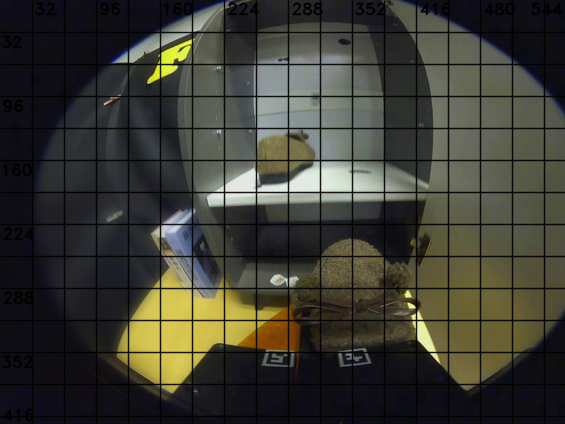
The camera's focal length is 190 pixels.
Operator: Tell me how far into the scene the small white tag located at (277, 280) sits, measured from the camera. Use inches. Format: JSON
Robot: {"result_in": 13.6}
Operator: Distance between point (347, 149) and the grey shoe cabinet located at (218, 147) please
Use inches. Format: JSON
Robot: {"result_in": 12.6}
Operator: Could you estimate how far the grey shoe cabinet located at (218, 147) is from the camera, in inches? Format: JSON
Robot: {"result_in": 12.3}
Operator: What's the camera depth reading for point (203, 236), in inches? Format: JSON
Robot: {"result_in": 18.7}
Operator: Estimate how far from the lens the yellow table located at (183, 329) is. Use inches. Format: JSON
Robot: {"result_in": 13.7}
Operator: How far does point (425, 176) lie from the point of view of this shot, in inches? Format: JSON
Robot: {"result_in": 9.8}
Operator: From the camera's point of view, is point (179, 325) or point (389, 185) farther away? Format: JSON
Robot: {"result": "point (179, 325)"}
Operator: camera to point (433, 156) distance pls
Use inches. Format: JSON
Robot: {"result_in": 7.8}
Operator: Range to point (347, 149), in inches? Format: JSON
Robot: {"result_in": 18.1}
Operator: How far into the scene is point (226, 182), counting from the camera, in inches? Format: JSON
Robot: {"result_in": 13.6}
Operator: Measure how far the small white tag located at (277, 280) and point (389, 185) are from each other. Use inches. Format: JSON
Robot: {"result_in": 10.9}
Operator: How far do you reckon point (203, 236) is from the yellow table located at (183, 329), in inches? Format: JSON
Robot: {"result_in": 11.6}
